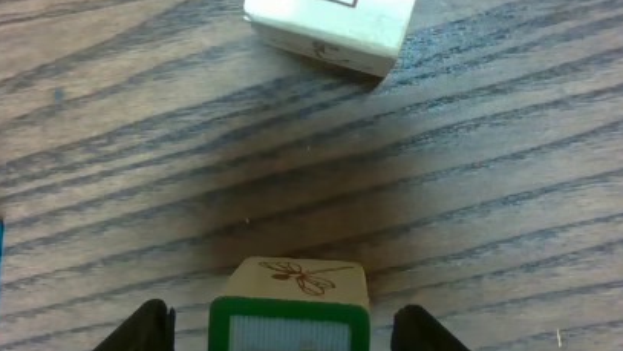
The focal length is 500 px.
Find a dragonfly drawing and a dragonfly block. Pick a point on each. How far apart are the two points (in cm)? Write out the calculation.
Dragonfly drawing: at (316, 285), depth: about 9.7 cm
Dragonfly block: at (288, 321), depth: about 8.6 cm
Gap in the image plane: about 0.6 cm
Depth gap = 9.7 - 8.6 = 1.1 cm
Distance = sqrt(gap in the image plane^2 + depth gap^2) = sqrt(0.6^2 + 1.1^2) = 1.3 cm
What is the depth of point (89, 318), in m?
0.127
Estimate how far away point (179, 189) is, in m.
0.124
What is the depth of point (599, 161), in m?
0.114
